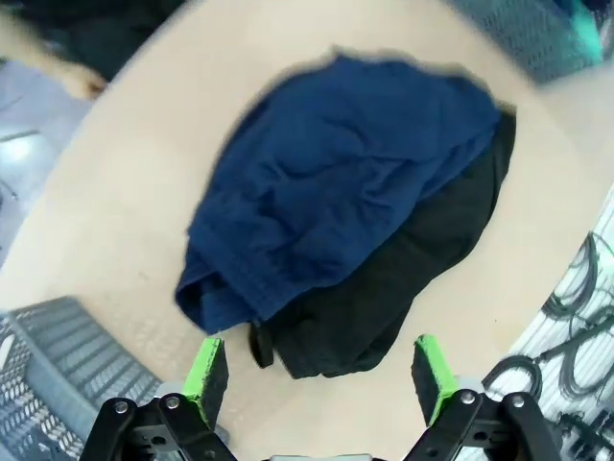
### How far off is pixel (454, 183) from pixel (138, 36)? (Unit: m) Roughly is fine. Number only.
0.53

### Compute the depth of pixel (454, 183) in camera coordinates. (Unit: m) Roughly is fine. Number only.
0.32

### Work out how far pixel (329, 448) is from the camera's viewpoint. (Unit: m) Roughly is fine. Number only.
0.38

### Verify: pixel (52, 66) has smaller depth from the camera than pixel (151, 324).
Nope.

